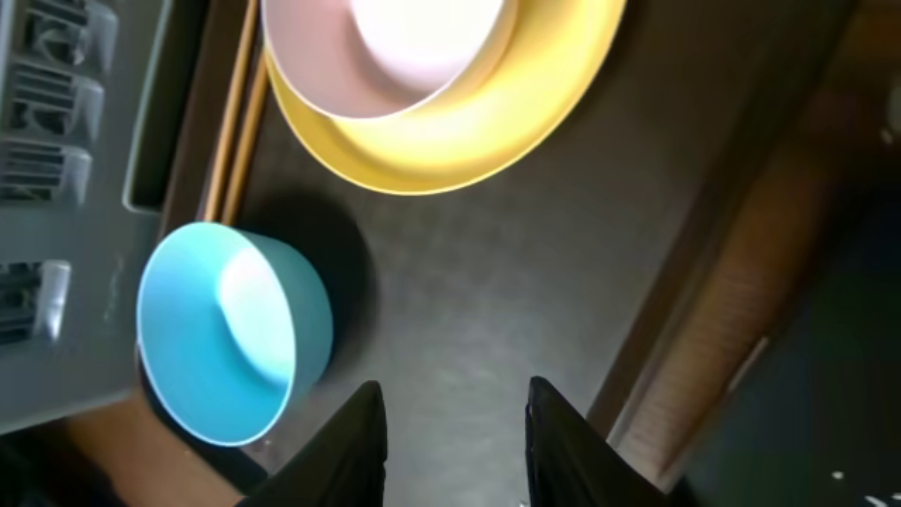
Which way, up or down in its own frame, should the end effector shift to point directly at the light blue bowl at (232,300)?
To aim directly at the light blue bowl at (232,300), the end effector must shift, in its own frame, down.
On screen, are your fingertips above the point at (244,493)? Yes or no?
Yes.
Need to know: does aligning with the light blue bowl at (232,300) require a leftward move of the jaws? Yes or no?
Yes
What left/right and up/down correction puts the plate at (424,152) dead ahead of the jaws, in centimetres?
Go 1.2 cm to the left and 2.1 cm up.
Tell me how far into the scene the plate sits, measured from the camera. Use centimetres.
It's 23.0 cm away.
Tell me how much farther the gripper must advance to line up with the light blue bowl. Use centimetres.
About 17.8 cm along the axis.
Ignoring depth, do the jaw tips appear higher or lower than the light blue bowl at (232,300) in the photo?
In the photo, the jaw tips appear lower than the light blue bowl at (232,300).
